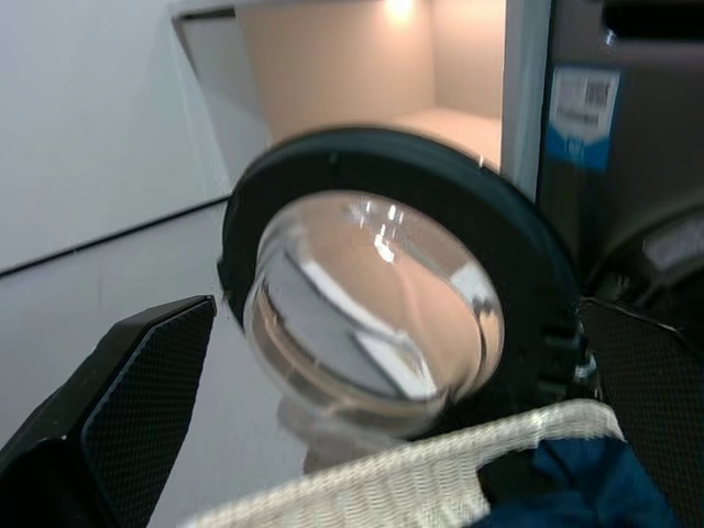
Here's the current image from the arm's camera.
Query: Does the spot at [299, 361] fall at a range of less than 30 cm from the camera?
Result: No.
Query: what's the real distance the spot at [155, 98] to the spot at [110, 66]
Measure in centimetres. Just the number.
Result: 16.2
Query: what depth is the spot at [110, 66] at
Measure in centimetres. Just the number.
Result: 141.5
Query: How far is the spot at [19, 234] from where the picture was taken (centimetres)? Just the number.
Result: 151.2
Query: nearer the camera? the spot at [623, 120] or the spot at [488, 419]
Result: spot at [623, 120]
Query: What is the distance between the camera and the spot at [155, 98] (centimetres)? Just the number.
Result: 152.3
Query: What distance separates the spot at [397, 377] from the camera (centimetres)? Just the number.
Result: 43.5
